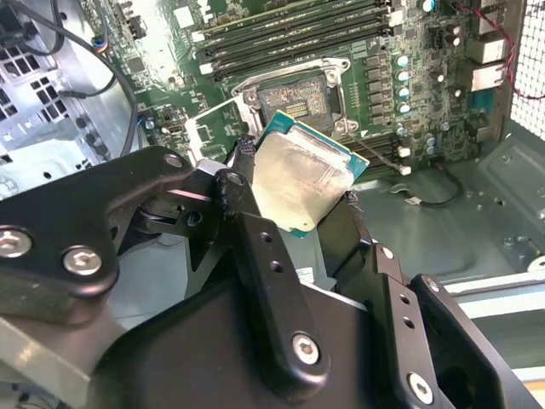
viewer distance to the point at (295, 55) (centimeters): 27.3
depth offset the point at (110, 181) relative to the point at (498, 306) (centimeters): -14.4
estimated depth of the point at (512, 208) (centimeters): 23.9
